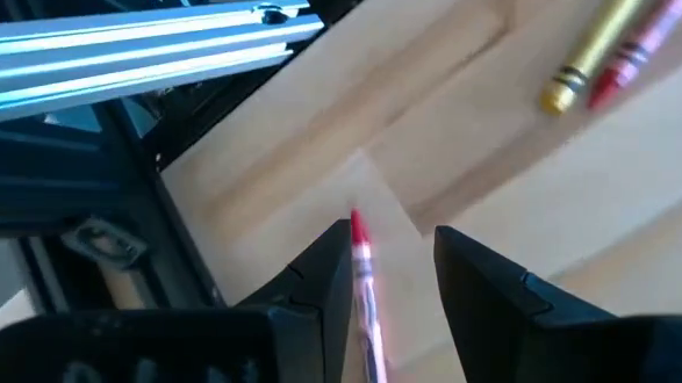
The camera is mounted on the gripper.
### closest to fingertips? the red crayon at pixel (634,52) / the yellow crayon at pixel (560,94)
Looking at the red crayon at pixel (634,52) and the yellow crayon at pixel (560,94), the one closer to the robot's fingers is the yellow crayon.

